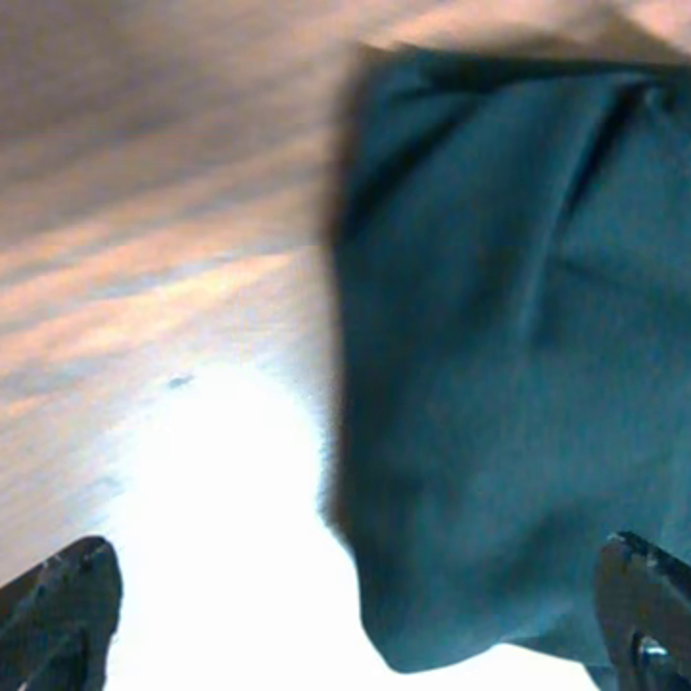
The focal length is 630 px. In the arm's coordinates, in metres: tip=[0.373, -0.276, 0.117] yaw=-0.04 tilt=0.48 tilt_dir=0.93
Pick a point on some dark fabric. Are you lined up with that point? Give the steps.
Dark fabric: at (609, 214)
Where the gripper would land: (253, 421)
Offset right in the picture ≈ 0.098 m
Offset up in the picture ≈ 0.068 m
Picture right, in the arm's axes = (cos(yaw), sin(yaw)) = (cos(-0.04), sin(-0.04)) = (0.999, -0.040)
Picture up, in the arm's axes = (-sin(yaw), cos(yaw)) = (0.040, 0.999)
Move = offset right × picture right + offset up × picture up = 0.098 × (0.999, -0.040) + 0.068 × (0.040, 0.999) = (0.101, 0.064) m
New position = tip + move = (0.373, -0.276) + (0.101, 0.064) = (0.474, -0.212) m
Length of the move = √(0.101² + 0.064²) = 0.120 m
Lined up (within 0.02 m)? 0.120 ≥ 0.02, so no
